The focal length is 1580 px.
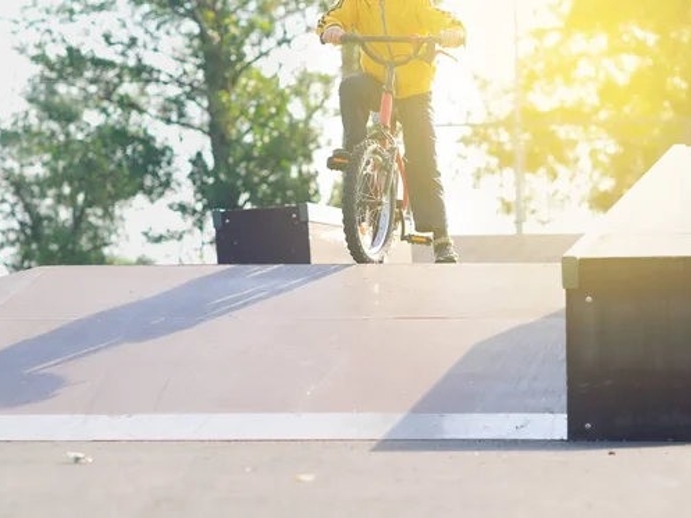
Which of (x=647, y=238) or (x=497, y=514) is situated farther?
(x=647, y=238)

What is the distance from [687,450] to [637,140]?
19286 millimetres

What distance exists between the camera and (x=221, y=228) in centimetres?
1325

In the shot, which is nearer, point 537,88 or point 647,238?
point 647,238

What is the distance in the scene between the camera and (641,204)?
6783 millimetres

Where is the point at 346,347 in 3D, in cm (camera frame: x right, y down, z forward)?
(1, 40, 709)

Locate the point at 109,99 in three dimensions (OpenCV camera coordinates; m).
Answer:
(-4.59, -3.11, 30.84)

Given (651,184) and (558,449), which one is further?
(651,184)

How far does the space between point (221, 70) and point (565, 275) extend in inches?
985

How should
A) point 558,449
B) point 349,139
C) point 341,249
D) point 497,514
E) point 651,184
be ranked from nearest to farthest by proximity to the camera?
point 497,514 < point 558,449 < point 651,184 < point 349,139 < point 341,249

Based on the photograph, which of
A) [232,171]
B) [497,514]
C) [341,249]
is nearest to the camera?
[497,514]

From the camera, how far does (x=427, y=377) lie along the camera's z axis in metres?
6.59

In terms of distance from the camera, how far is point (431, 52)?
949 cm

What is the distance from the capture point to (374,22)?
382 inches

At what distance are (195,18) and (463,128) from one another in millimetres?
9260

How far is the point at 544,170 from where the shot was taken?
24.5m

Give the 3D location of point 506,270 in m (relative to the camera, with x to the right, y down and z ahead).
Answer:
(0.93, 0.06, 9.16)

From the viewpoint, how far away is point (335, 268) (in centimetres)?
922

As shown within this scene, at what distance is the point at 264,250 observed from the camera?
42.2ft

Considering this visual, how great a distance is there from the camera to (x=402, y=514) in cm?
409

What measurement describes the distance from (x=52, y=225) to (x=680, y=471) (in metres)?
28.4

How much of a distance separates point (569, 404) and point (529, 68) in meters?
24.8

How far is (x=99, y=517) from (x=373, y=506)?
28.3 inches
